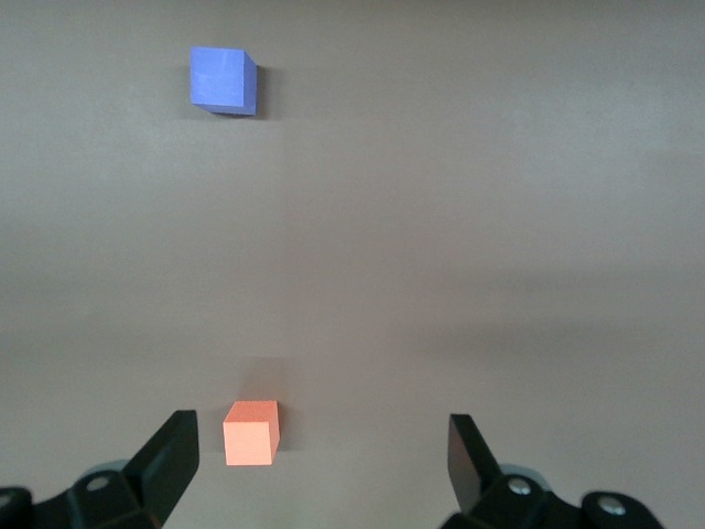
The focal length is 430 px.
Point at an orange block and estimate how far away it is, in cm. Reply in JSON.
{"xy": [251, 432], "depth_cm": 55.3}
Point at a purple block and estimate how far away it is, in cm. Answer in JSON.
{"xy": [223, 81], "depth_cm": 47.0}
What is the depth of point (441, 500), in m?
0.635
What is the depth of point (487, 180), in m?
0.549
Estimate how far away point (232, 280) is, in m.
0.572
